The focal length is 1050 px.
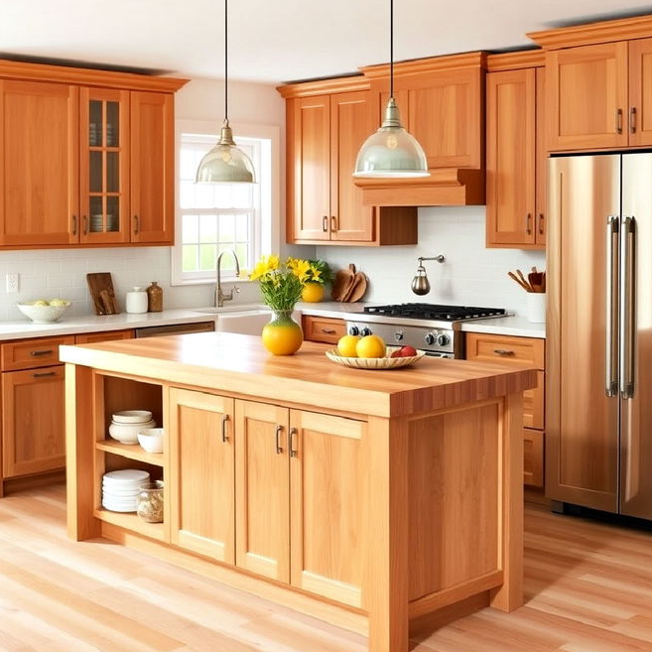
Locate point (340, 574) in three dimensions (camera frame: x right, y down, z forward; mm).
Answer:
(55, 922, 3898)

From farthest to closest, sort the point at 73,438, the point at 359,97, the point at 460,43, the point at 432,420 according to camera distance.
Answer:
1. the point at 359,97
2. the point at 460,43
3. the point at 73,438
4. the point at 432,420

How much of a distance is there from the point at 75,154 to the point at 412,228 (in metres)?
2.31

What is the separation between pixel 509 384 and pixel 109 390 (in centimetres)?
212

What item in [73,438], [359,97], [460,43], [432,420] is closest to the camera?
[432,420]

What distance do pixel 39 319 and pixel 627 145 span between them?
354 cm

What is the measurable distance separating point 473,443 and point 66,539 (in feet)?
7.37

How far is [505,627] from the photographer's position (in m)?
3.99

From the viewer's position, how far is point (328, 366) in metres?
4.25

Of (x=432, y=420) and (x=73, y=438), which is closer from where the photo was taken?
(x=432, y=420)

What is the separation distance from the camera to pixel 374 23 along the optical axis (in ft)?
18.0

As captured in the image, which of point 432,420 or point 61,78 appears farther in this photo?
point 61,78

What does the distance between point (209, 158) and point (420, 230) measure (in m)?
2.83

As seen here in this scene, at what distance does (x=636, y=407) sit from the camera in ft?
16.9

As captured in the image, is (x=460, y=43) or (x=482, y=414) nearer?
(x=482, y=414)

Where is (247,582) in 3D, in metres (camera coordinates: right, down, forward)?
(-0.32, 1.06, 4.35)

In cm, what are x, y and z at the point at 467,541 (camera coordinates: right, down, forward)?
(54, 83, 402)

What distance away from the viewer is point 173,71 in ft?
22.7

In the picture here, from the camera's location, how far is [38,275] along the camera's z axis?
669cm

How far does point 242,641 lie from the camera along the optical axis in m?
3.85

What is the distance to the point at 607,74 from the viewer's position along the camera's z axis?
530 cm

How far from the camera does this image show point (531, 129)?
239 inches

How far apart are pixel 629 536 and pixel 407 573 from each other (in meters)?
1.93
